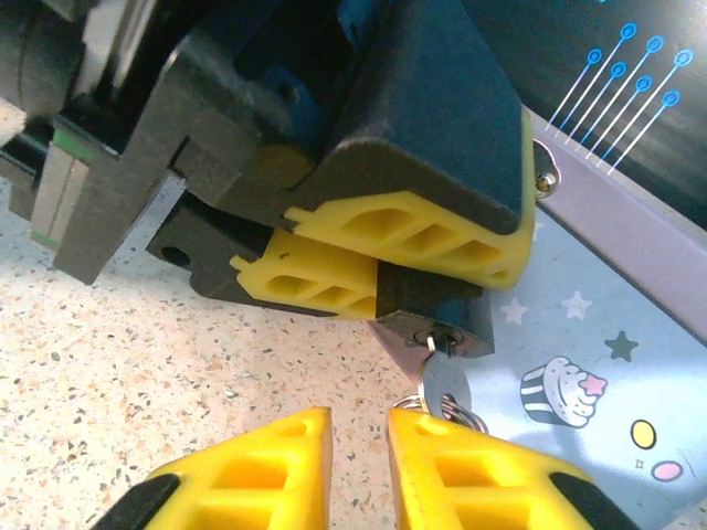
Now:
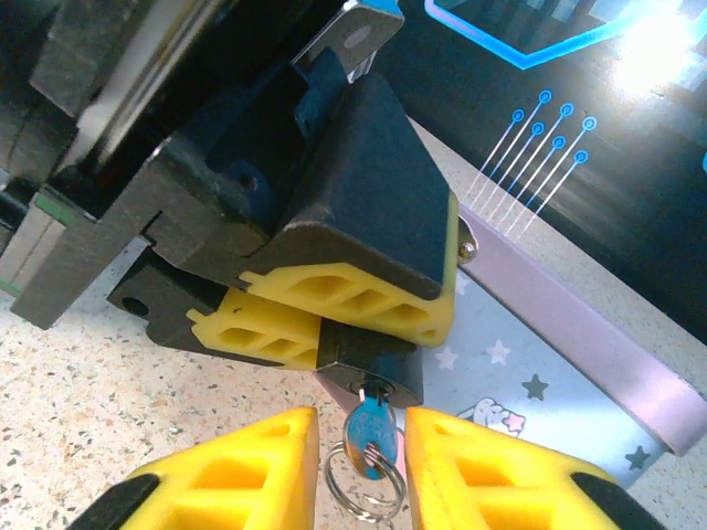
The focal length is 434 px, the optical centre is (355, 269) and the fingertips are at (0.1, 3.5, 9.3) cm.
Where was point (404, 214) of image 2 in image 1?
[474, 133]
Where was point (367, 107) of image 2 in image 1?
[422, 5]
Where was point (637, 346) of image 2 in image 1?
out of view
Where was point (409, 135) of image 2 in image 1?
[473, 40]
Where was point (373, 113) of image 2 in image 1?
[430, 11]
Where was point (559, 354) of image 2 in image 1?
[656, 306]
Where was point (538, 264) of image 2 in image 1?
[634, 196]
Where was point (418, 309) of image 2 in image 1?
[489, 247]
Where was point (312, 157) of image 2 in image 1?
[361, 66]
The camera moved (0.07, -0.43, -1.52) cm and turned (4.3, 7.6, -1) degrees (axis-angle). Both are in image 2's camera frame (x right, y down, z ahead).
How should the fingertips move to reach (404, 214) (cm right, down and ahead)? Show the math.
Same point in image 1: (474, 133)
Lens distortion: small
Corrected for the turn = (474, 133) rotated by (-4.3, -7.6, 1) degrees = (414, 173)
Parallax in y = 173 - 214 = -41 px
Pixels from centre = 173 - 269 = -96 px
Depth = (focal length * move down - pixels from centre * move ahead) / parallax = (434 * (-0.43) - (-96) * (-1.52)) / (-41) = (-186.62 - 145.92) / (-41) = -332.54 / (-41) = 8.1 cm
Right of the camera = (x - centre x) * depth / focal length = (404 - 355) * 8.1 / 434 = 0.9 cm
Down from the camera = (y - centre y) * depth / focal length = (214 - 269) * 8.1 / 434 = -1.0 cm
From the fingertips = (right, down, depth) - fingertips = (0.9, -1.0, 8.1) - (0.1, 3.5, 9.3) = (0.8, -4.5, -1.2) cm
Between the fingers? no
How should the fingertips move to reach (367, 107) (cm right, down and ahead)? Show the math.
Same point in image 1: (422, 5)
Lens distortion: small
Corrected for the turn = (422, 5) rotated by (-4.3, -7.6, 1) degrees = (366, 51)
Parallax in y = 51 - 107 = -56 px
Pixels from centre = 51 - 269 = -218 px
Depth = (focal length * move down - pixels from centre * move ahead) / parallax = (434 * (-0.43) - (-218) * (-1.52)) / (-56) = (-186.62 - 331.36) / (-56) = -517.98 / (-56) = 9.2 cm
Right of the camera = (x - centre x) * depth / focal length = (367 - 355) * 9.2 / 434 = 0.3 cm
Down from the camera = (y - centre y) * depth / focal length = (107 - 269) * 9.2 / 434 = -3.4 cm
From the fingertips = (right, down, depth) - fingertips = (0.3, -3.4, 9.2) - (0.1, 3.5, 9.3) = (0.2, -6.9, -0.1) cm
Between the fingers? no
